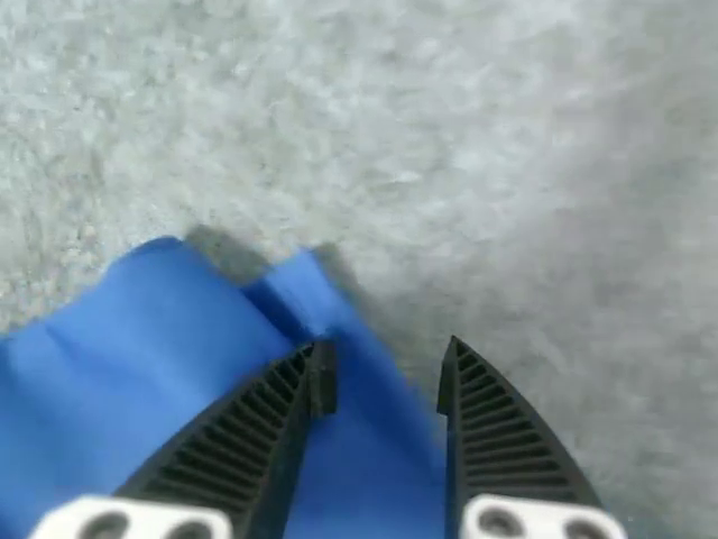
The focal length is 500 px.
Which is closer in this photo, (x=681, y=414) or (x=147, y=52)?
(x=147, y=52)

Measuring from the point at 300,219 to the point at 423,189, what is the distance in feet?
0.109

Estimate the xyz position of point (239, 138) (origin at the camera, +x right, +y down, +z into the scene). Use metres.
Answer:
(-0.033, -0.033, 0.128)

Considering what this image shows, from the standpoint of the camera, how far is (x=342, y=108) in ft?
0.423

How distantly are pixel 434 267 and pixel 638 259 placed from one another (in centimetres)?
5.6

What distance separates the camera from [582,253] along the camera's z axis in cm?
13.8

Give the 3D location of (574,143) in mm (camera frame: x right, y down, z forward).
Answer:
(54, -33, 133)

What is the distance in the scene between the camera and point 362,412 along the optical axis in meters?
0.131

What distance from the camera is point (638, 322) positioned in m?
0.142

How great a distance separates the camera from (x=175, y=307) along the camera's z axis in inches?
4.76

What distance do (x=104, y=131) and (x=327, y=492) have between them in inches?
4.23

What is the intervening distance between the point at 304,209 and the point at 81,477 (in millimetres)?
89

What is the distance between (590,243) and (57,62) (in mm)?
143

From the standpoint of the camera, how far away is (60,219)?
5.06 inches

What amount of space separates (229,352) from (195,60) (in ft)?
0.237

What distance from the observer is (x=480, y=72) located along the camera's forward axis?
130mm

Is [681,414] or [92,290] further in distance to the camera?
[681,414]

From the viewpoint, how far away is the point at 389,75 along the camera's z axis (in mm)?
128

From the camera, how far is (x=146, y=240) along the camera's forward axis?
130mm

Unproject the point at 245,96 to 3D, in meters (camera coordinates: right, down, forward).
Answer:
(-0.031, -0.044, 0.127)
